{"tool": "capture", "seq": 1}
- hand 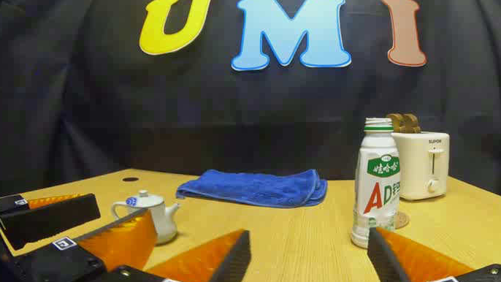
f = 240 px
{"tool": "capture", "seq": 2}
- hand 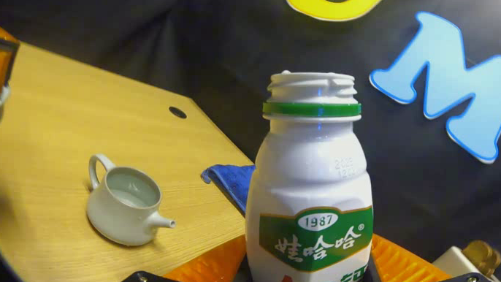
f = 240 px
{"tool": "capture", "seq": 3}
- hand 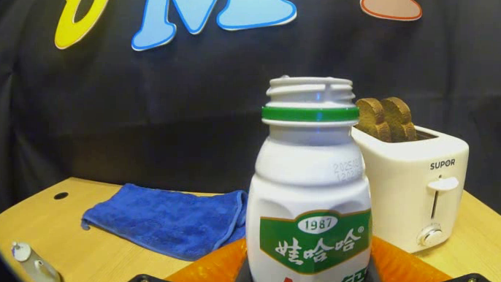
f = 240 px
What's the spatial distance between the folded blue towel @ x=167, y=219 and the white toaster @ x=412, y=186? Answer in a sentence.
The white toaster @ x=412, y=186 lies at a distance from the folded blue towel @ x=167, y=219 of about 35.7 cm.
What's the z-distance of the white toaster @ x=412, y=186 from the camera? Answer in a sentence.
The scene depth at the white toaster @ x=412, y=186 is 18.3 cm.
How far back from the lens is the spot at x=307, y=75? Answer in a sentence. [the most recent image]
Seen from the camera, the spot at x=307, y=75 lies at a depth of 39.4 cm.
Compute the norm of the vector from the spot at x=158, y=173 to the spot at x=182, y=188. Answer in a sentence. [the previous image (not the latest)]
Measured in 3D, the distance from the spot at x=158, y=173 to the spot at x=182, y=188 is 4.7 cm.
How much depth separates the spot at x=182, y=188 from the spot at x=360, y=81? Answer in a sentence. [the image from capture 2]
The camera's distance to the spot at x=360, y=81 is greater than its distance to the spot at x=182, y=188 by 10.7 cm.
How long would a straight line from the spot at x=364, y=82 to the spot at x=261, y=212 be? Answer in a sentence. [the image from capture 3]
The 3D distance between the spot at x=364, y=82 and the spot at x=261, y=212 comes to 39.4 cm.
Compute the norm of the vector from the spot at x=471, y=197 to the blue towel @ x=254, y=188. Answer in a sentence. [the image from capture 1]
The distance of the spot at x=471, y=197 from the blue towel @ x=254, y=188 is about 50.5 cm.
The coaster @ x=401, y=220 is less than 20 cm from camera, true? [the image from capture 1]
no
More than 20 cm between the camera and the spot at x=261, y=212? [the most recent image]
no
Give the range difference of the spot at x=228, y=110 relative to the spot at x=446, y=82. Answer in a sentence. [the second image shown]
The range offset of the spot at x=228, y=110 beyond the spot at x=446, y=82 is 29.9 cm.
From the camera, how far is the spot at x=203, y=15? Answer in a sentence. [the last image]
From the lens, the spot at x=203, y=15 is about 39.0 cm away.
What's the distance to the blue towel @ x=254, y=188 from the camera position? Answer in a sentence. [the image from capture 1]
The camera is separated from the blue towel @ x=254, y=188 by 51.3 cm.
